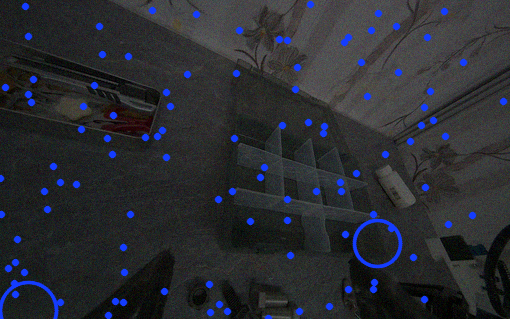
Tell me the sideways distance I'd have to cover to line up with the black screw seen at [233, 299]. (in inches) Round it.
1 inch left to line up with the black screw seen at [233, 299].
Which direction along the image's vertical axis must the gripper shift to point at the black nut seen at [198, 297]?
Camera frame says down.
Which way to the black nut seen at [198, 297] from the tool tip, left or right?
Left for the black nut seen at [198, 297].
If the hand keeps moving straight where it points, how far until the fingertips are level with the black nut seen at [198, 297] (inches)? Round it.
The black nut seen at [198, 297]: 2 inches.
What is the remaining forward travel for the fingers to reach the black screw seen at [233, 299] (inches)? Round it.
2 inches ahead.
